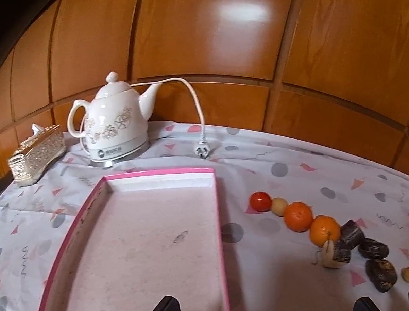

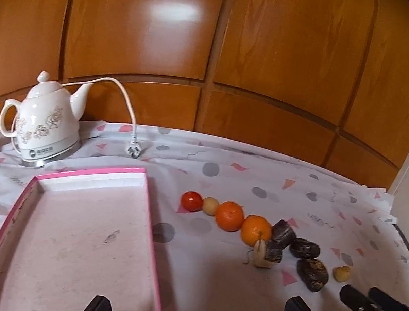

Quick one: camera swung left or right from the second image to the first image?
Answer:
Left.
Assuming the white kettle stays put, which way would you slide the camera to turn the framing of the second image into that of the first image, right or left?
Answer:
Left.
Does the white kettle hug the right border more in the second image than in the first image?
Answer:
No.
